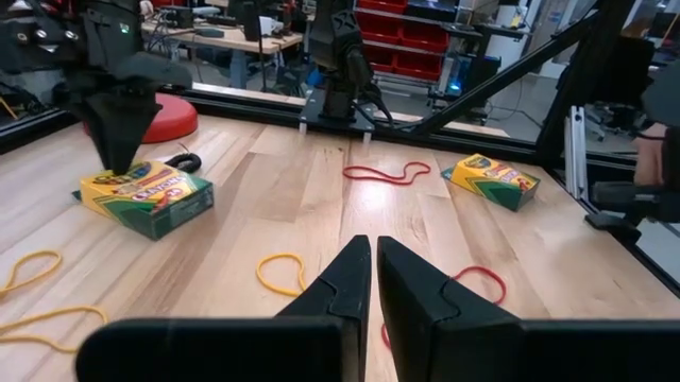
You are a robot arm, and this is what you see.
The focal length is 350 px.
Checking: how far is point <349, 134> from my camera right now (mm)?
579

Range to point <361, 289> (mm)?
71

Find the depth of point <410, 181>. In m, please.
0.465

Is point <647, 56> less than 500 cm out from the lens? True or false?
true

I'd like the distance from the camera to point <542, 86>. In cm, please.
339.4

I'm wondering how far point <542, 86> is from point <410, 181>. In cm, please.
364.4

